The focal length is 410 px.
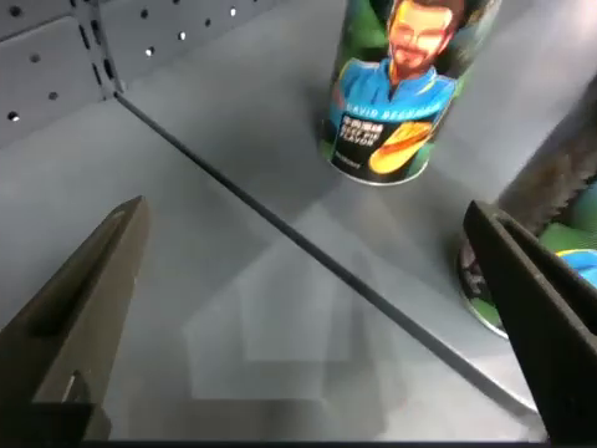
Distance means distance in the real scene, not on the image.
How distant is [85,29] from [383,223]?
20.5 cm

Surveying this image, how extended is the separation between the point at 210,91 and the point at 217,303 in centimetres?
15.6

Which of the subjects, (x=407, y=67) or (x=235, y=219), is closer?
(x=407, y=67)

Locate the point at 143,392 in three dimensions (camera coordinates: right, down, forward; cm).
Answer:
(-6.3, 6.8, 16.2)

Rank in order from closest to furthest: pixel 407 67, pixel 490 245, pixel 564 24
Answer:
pixel 490 245
pixel 407 67
pixel 564 24

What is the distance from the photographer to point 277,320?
7.37 inches

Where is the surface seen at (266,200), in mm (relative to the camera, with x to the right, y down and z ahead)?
(-18, -12, 229)

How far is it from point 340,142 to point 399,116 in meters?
0.039

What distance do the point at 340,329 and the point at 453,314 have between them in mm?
55

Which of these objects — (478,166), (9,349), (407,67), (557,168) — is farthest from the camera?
(478,166)

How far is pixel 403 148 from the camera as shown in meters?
0.221

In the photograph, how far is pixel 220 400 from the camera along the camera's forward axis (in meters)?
0.164

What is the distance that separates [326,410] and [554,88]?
11.47 inches

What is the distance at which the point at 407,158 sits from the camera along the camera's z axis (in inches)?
9.01

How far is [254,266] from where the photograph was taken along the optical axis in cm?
20.3

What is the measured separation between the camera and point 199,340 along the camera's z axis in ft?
0.583

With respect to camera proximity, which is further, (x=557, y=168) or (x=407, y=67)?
(x=407, y=67)

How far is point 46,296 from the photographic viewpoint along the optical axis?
83 millimetres

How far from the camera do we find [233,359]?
175 mm

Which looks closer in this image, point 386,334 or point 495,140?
point 386,334

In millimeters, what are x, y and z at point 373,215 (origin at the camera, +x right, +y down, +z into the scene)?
(40, -4, 229)

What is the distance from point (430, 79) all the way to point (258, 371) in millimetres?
148

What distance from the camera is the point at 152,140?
0.248m
